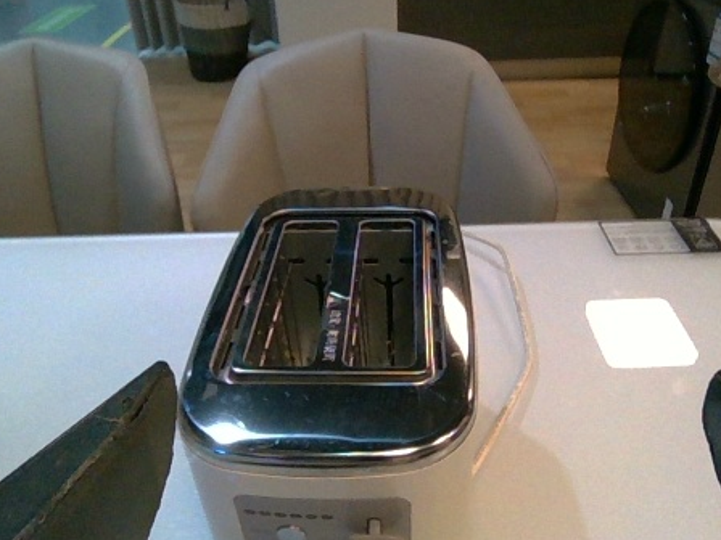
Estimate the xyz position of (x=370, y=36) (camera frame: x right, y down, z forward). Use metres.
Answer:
(0.015, -0.341, 0.919)

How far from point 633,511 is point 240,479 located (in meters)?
0.32

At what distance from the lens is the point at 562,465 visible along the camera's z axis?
0.50 metres

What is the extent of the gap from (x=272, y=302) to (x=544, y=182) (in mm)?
559

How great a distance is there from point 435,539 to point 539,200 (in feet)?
1.97

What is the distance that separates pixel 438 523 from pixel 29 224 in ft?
2.97

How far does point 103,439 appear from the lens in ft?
0.27

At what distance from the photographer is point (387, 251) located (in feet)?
1.50

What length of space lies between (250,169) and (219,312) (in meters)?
0.53

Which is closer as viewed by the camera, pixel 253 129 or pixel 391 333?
pixel 391 333

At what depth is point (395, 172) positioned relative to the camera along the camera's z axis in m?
0.94

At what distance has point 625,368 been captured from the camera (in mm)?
581

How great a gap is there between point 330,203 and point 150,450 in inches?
14.98

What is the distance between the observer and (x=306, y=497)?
0.30 metres

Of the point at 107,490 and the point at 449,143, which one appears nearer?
the point at 107,490

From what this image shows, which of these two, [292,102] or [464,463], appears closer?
[464,463]

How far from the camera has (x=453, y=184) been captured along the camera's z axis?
3.048 feet

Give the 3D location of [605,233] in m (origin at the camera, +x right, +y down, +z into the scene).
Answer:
(0.298, -0.044, 0.764)

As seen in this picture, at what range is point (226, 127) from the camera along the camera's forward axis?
2.857ft

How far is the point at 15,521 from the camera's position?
0.226 ft

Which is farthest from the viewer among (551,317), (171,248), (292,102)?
(292,102)

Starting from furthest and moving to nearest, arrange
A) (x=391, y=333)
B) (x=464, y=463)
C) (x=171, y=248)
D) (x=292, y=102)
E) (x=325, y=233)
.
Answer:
(x=292, y=102) > (x=171, y=248) > (x=391, y=333) > (x=325, y=233) > (x=464, y=463)

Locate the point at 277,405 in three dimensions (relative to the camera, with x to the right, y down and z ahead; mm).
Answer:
(-39, 64, 309)
